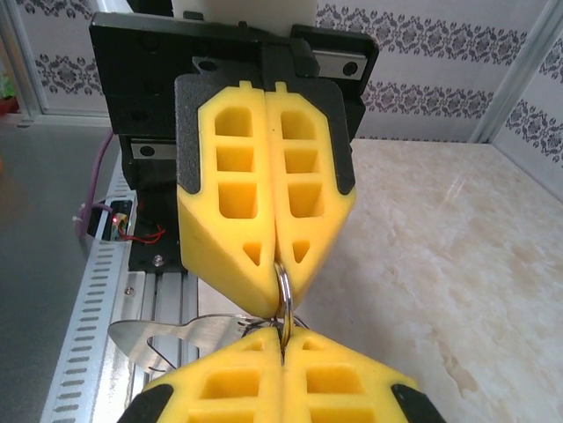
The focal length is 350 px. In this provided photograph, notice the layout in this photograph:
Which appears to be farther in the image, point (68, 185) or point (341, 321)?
point (68, 185)

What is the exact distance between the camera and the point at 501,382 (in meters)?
0.374

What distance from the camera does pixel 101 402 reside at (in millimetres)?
305

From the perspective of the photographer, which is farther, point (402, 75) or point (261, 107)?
point (402, 75)

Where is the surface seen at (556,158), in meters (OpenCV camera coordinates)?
(0.587, -0.122, 0.731)

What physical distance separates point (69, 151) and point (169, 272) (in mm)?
318

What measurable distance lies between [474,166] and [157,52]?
78.4cm

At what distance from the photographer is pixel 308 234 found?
9.3 cm

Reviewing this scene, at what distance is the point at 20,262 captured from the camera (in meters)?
0.400

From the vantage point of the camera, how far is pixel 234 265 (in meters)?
0.089

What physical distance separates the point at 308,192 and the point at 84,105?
28.12 inches

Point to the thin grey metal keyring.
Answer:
[288,292]

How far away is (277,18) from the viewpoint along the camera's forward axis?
0.430ft

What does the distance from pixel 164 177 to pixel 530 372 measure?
468 millimetres

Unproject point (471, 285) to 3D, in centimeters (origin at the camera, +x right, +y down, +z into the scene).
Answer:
(26.4, 9.7, 47.7)

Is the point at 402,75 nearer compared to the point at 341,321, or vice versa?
the point at 341,321

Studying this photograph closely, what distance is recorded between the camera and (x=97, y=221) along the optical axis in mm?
468

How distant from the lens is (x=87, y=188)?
511mm
